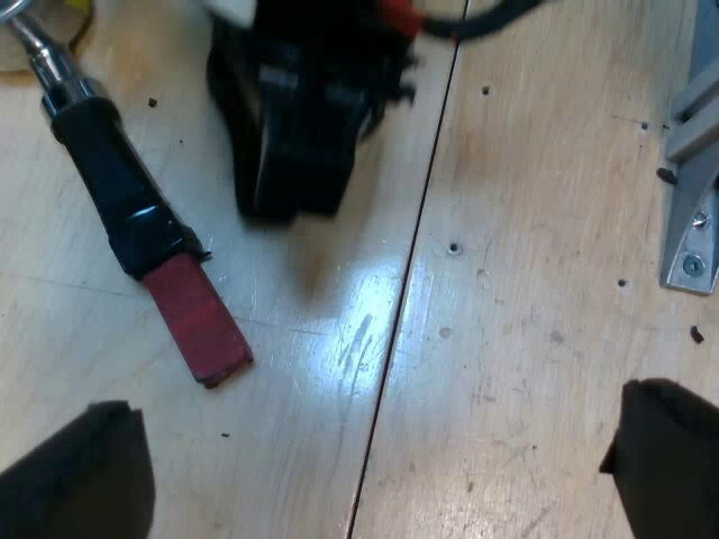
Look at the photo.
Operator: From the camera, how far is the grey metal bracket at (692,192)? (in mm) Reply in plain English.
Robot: In camera coordinates, the grey metal bracket at (692,192) has a depth of 273 millimeters.
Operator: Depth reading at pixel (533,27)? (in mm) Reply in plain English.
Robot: From where the picture was taken, pixel (533,27) is about 298 millimeters away.
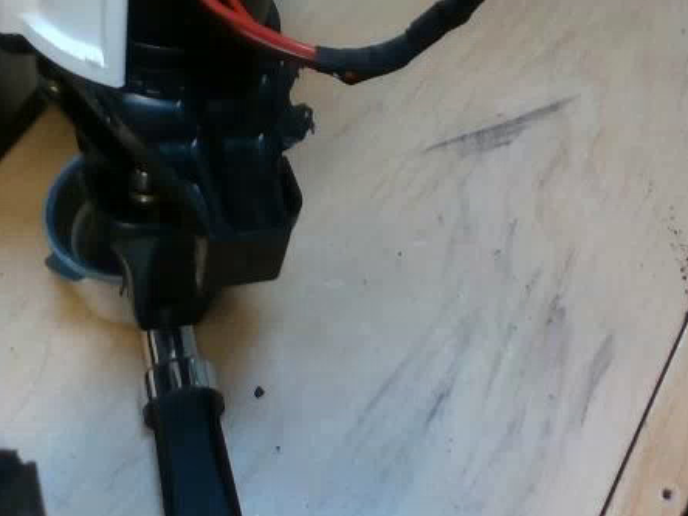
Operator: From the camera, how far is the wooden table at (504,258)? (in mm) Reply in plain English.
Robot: In camera coordinates, the wooden table at (504,258) has a depth of 351 millimeters.
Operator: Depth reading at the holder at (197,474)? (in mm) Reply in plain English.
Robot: From where the picture was taken, the holder at (197,474) is about 281 millimeters away.
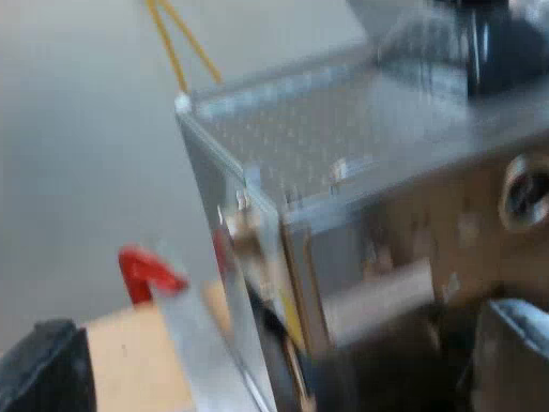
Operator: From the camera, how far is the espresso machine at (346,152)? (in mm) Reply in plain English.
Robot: In camera coordinates, the espresso machine at (346,152) has a depth of 413 millimeters.
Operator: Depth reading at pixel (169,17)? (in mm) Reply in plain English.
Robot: From where the picture was taken, pixel (169,17) is about 1153 millimeters away.
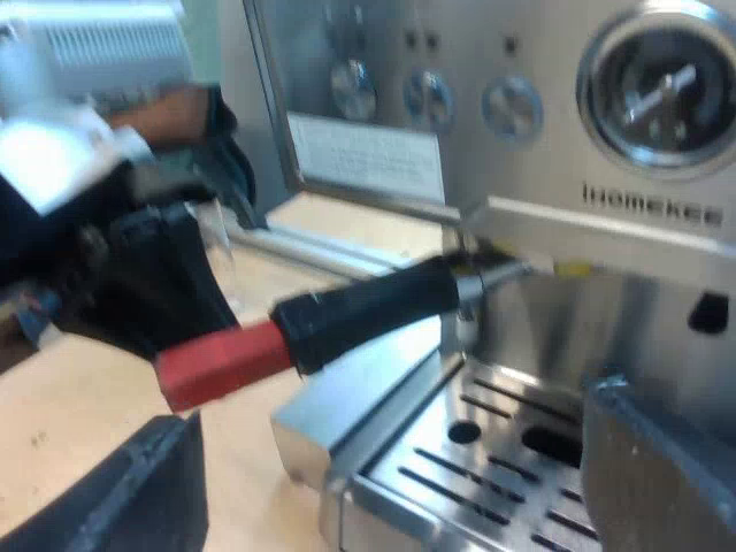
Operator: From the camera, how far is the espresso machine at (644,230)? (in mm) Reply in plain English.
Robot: In camera coordinates, the espresso machine at (644,230) has a depth of 208 millimeters.
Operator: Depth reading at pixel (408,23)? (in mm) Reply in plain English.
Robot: From where the picture was taken, pixel (408,23) is about 220 millimeters away.
